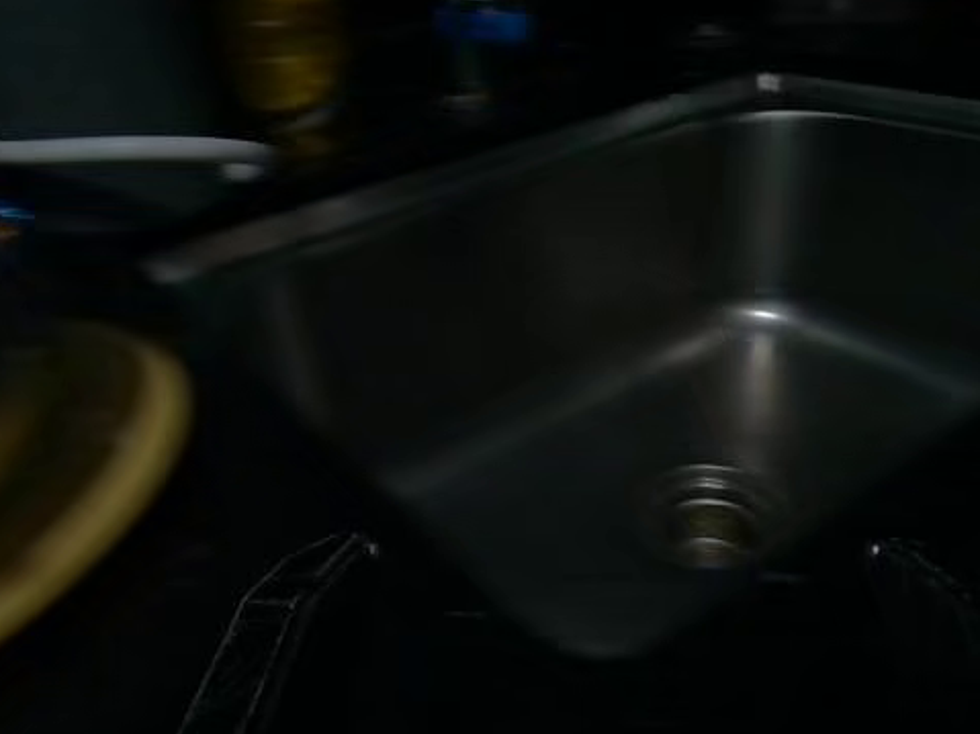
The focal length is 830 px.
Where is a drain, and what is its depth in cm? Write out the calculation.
Position in the image: (710, 514)
Endpoints: (645, 516), (776, 516)
Apparent size = 776 − 645 = 131 px
Real size ≈ 9.2 cm
Depth = focal length × real size ÷ apparent size = 830 × 9.2 ÷ 131 = 58.3 cm
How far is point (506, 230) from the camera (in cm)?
57.3
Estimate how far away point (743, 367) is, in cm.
70.5
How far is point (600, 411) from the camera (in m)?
0.67
